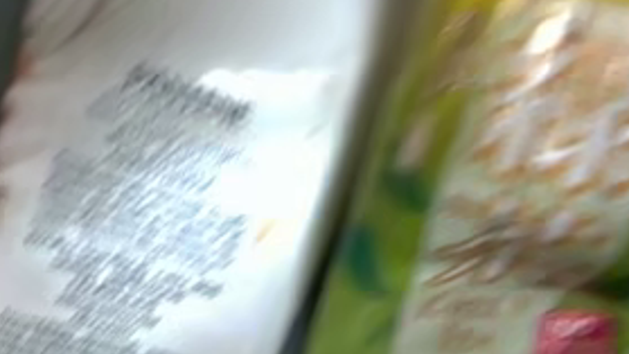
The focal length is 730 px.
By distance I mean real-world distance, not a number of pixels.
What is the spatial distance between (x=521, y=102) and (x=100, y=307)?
8.0 cm

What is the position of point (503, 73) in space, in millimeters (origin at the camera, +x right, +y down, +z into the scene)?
(28, -16, 117)

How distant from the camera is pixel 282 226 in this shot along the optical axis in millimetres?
139

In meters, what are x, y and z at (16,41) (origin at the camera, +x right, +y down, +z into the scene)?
(-0.061, -0.028, 0.144)

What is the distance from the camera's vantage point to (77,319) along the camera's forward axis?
0.130 m

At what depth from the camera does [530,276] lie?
12.4cm

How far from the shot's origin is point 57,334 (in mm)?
129

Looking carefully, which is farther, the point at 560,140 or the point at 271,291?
the point at 271,291

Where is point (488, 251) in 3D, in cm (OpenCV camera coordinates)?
(2.7, 1.2, 12.3)

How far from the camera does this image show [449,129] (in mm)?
120

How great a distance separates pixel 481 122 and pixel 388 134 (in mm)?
16

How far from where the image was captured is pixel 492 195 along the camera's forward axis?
0.119 m

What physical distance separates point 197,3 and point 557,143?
6.3cm

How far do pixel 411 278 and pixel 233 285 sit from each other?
34mm

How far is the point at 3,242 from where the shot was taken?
0.125 metres

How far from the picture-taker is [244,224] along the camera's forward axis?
0.136 meters

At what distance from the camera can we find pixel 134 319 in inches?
5.25

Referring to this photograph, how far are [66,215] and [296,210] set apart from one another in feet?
0.140

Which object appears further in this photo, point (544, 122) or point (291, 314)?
point (291, 314)
